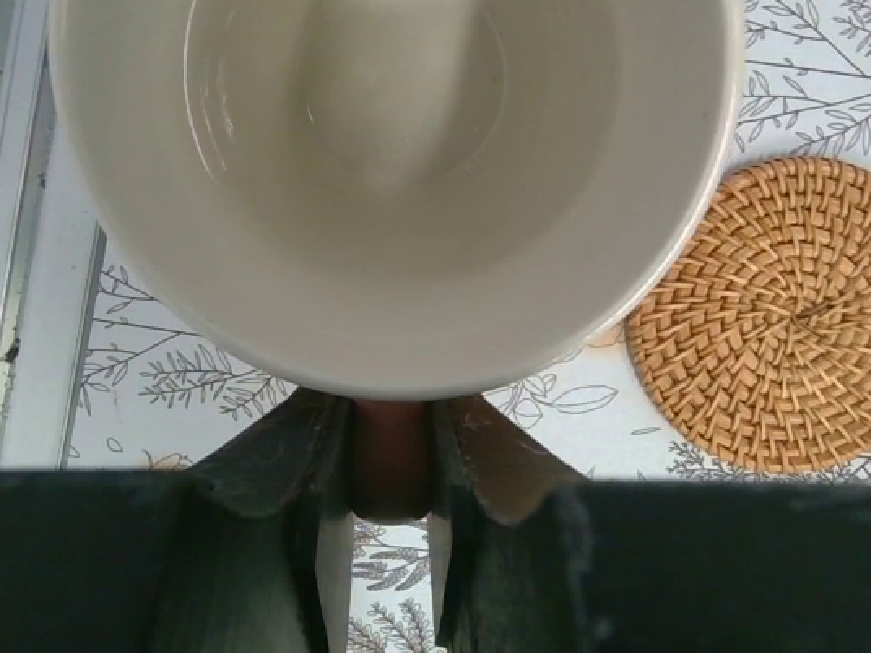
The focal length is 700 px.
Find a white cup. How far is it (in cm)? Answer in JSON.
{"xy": [392, 117], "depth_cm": 13.1}
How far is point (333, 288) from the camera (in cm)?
9.9
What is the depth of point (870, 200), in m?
0.21
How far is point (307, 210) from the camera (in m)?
0.11
